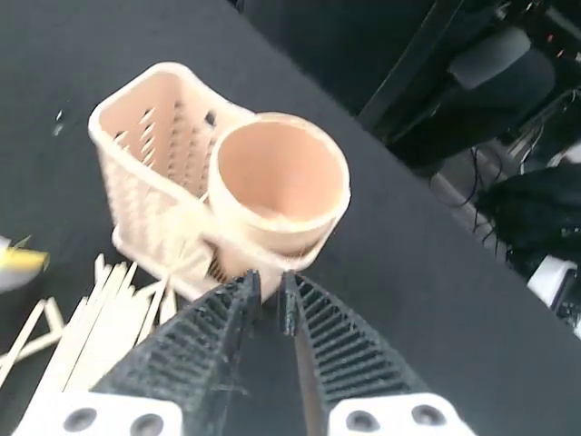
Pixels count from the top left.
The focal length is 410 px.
> How far does pixel column 411, row 262 sit from pixel column 459, row 350 in mm? Use a full sentence.
Pixel column 459, row 350 and pixel column 411, row 262 are 91mm apart.
> Judge whether pixel column 432, row 258 lies more than 310mm away from the camera.
Yes
> How far does pixel column 411, row 262 lie from the point of view of this shot in mm? Use a full sentence.
Measured from the camera, pixel column 411, row 262 is 412mm away.
> Am I right that pixel column 269, row 133 is closer to the camera than pixel column 459, row 350, or not?
Yes
> Tell me if pixel column 339, row 123 is nearer to the camera than 200mm.
No
